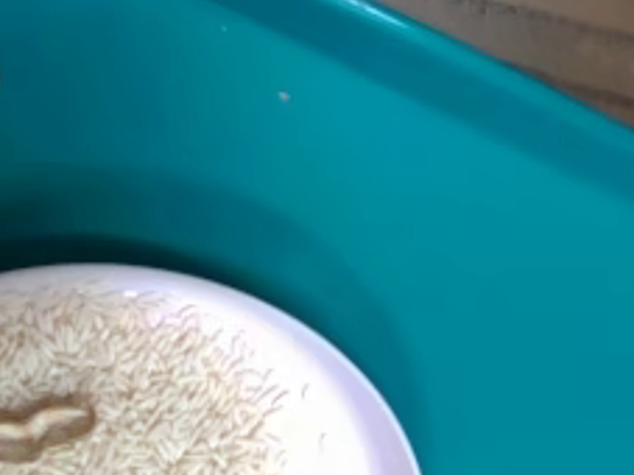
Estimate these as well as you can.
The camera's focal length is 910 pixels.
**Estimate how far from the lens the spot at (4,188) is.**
about 21.4 centimeters

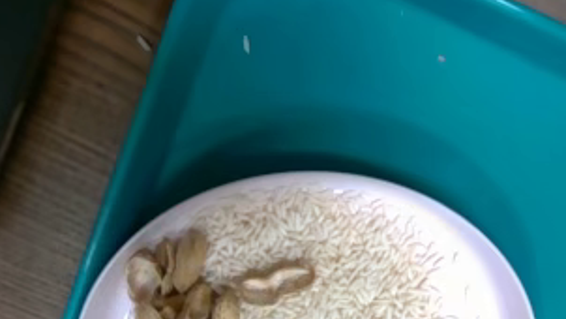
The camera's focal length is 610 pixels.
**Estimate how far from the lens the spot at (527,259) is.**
about 24.1 centimeters

